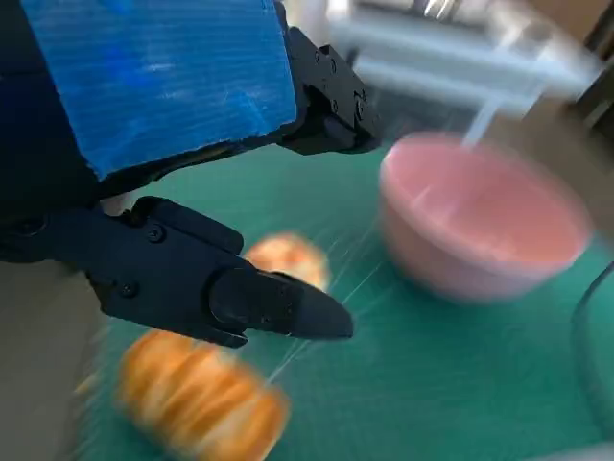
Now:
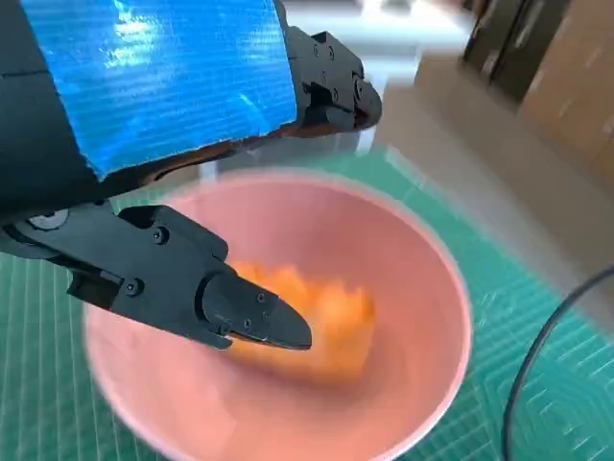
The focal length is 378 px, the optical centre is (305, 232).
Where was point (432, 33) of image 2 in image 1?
[558, 75]
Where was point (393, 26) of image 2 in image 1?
[526, 63]
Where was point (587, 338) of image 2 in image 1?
out of view
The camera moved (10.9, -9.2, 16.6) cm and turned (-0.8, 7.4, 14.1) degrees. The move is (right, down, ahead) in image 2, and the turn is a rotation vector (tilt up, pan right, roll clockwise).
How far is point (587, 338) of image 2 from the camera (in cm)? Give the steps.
In image 1: out of view, so can't triangulate
Depth ≈ 30.0 cm
